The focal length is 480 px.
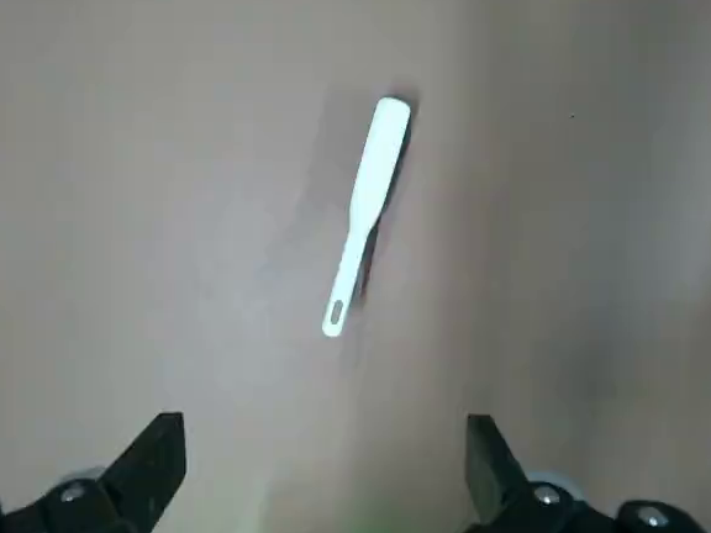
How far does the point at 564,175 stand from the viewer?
0.58 m

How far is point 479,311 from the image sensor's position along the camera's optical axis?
0.62 m

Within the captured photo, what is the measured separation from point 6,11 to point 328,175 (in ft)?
1.42

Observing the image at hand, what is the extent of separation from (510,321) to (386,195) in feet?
0.74

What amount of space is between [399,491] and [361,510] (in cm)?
6.1

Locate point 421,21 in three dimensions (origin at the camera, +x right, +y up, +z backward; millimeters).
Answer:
(77, 287, -558)

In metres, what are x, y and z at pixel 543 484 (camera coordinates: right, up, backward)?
(0.041, -0.047, -0.103)

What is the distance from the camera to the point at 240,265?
61.5cm

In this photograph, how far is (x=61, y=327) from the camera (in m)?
0.64

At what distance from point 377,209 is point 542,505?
1.587ft

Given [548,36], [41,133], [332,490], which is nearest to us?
[548,36]

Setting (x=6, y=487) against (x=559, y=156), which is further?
(x=6, y=487)

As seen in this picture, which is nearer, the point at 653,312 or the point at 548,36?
the point at 548,36

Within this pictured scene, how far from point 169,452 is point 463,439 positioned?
22.93 inches

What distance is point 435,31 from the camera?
560 millimetres

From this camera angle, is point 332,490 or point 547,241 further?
point 332,490

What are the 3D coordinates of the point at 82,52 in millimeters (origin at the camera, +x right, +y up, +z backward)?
(-332, 260, -576)

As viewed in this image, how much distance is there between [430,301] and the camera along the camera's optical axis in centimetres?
61.6

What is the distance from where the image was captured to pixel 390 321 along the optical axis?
62.2 cm

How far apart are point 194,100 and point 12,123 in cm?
23.4

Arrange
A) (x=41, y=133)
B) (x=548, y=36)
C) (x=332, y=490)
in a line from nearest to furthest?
(x=548, y=36), (x=41, y=133), (x=332, y=490)

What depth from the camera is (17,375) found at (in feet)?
2.13

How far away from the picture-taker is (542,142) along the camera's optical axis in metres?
0.58
